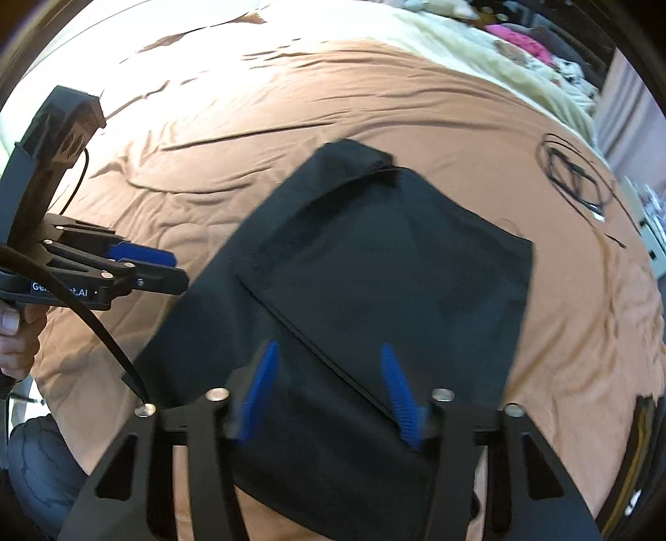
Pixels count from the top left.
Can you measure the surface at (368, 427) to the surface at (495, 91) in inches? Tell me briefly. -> Estimated: 29.0in.
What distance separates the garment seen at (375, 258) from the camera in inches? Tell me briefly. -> Roughly 8.4in.
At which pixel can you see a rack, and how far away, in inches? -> This photo doesn't show any rack.
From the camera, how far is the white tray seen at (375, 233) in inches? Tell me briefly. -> I can't spot any white tray.
